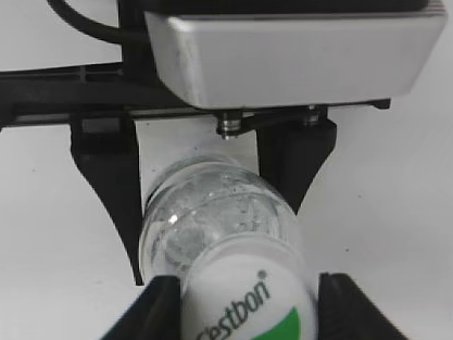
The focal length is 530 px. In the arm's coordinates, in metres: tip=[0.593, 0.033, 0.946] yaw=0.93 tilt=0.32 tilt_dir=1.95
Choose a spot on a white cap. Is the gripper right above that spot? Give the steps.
White cap: at (251, 337)
Going straight down, the gripper lands at: (251, 316)
Error right in the image ~ -0.001 m
Error up in the image ~ -0.002 m
Image right, in the arm's axes = (cos(yaw), sin(yaw)) = (cos(0.93), sin(0.93)) = (0.598, 0.802)
Image up, in the arm's axes = (-sin(yaw), cos(yaw)) = (-0.802, 0.598)
Move = error right * image right + error up * image up = -0.001 * (0.598, 0.802) + (-0.002) * (-0.802, 0.598) = (0.001, -0.002) m
Goal = tip + move = (0.593, 0.033) + (0.001, -0.002) = (0.594, 0.031) m
Distance to move = sqrt(0.001**2 + (-0.002)**2) = 0.002 m
Lined up (within 0.02 m)? 0.002 < 0.02, so yes
